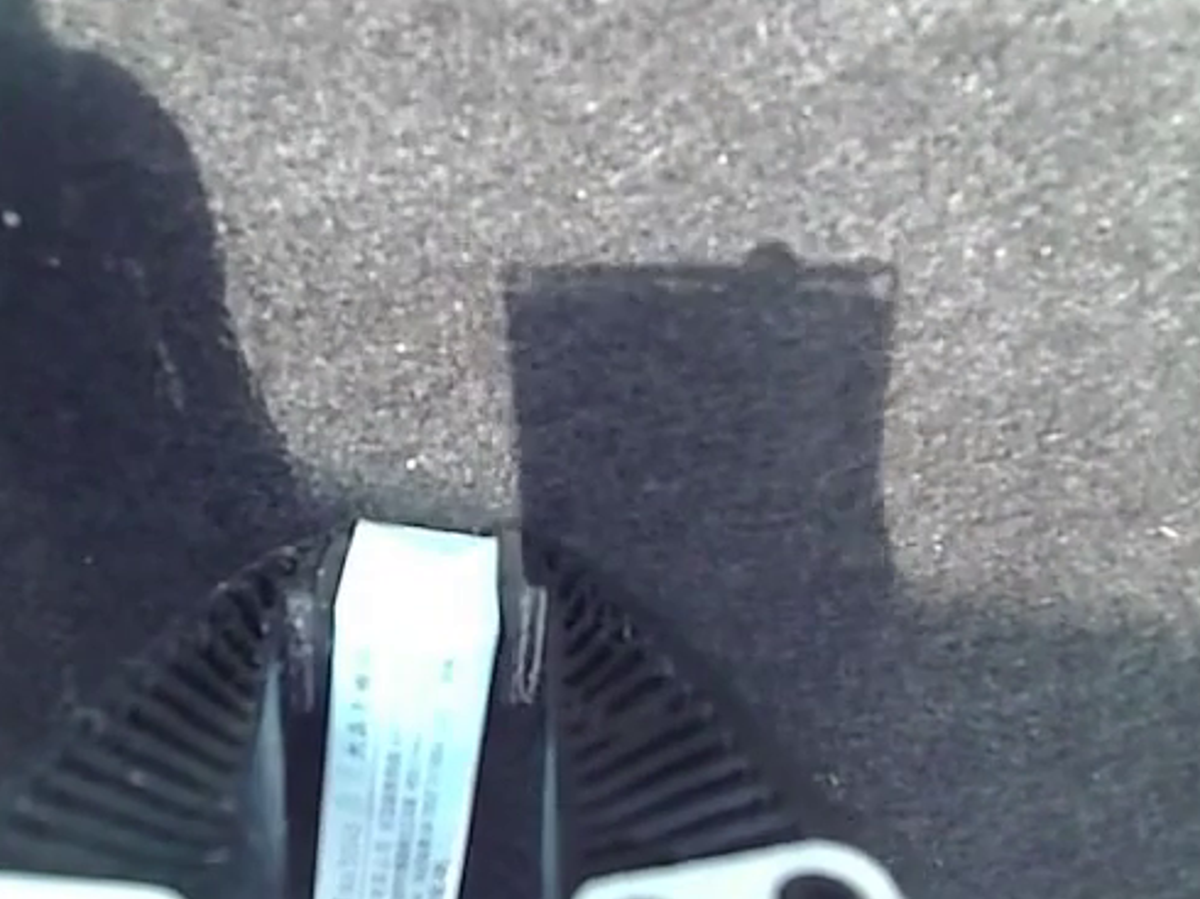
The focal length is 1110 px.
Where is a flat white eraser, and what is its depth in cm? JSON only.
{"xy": [400, 733], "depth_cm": 11.2}
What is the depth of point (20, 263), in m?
0.110
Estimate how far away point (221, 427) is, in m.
0.117
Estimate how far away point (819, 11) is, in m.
0.096
